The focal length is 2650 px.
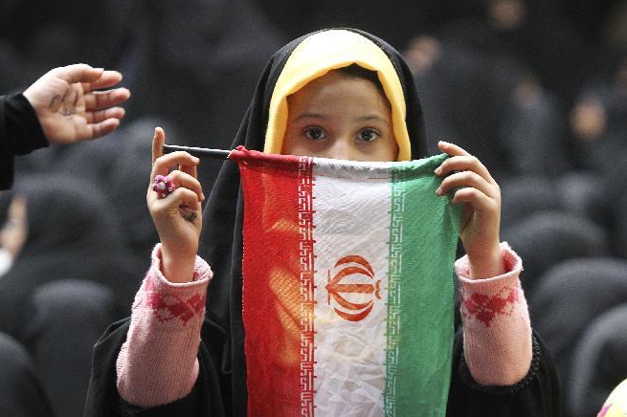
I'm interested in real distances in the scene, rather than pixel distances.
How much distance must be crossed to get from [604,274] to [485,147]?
238 inches

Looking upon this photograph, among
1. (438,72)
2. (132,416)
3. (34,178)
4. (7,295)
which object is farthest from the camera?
(438,72)

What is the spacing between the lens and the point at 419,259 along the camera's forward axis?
16.5ft

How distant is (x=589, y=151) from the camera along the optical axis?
1641 centimetres

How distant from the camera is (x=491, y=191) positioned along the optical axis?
15.8 ft

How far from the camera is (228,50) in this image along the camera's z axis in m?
14.8

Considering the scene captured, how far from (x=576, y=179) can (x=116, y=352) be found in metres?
10.8

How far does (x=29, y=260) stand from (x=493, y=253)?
5.38 metres

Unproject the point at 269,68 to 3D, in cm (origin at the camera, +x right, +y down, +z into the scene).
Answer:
(-9, -29, 550)

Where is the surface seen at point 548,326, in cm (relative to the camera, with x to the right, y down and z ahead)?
(82, 41, 919)

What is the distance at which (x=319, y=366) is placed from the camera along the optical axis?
5005 millimetres

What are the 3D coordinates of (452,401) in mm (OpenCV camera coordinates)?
(261, 362, 4978)

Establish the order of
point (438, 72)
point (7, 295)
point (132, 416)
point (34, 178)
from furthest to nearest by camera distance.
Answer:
1. point (438, 72)
2. point (34, 178)
3. point (7, 295)
4. point (132, 416)

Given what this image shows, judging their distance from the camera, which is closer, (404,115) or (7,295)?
(404,115)

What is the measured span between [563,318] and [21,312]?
188 cm

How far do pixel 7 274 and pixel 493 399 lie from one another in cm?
504

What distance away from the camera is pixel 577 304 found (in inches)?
361

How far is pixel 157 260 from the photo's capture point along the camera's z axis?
4681 mm

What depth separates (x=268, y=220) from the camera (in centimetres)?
507

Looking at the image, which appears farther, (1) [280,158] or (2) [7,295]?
(2) [7,295]

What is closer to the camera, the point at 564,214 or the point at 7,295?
the point at 7,295

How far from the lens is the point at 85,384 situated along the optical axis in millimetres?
8476

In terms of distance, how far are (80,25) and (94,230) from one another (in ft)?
25.9
